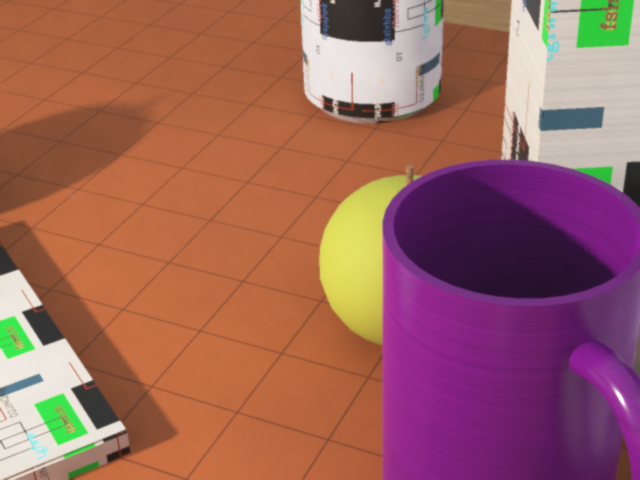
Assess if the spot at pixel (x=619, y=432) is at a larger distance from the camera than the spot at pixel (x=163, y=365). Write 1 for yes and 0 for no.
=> 0
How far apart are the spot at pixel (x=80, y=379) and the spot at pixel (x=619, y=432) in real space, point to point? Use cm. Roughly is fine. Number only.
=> 18
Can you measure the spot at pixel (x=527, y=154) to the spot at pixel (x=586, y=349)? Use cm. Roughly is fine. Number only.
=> 16
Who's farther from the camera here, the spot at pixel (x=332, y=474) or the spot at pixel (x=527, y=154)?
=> spot at pixel (x=527, y=154)
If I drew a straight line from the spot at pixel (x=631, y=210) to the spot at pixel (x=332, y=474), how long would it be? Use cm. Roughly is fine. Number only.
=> 13
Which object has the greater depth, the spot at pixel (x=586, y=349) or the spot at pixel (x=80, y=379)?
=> spot at pixel (x=80, y=379)
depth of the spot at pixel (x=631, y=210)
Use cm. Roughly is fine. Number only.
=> 31
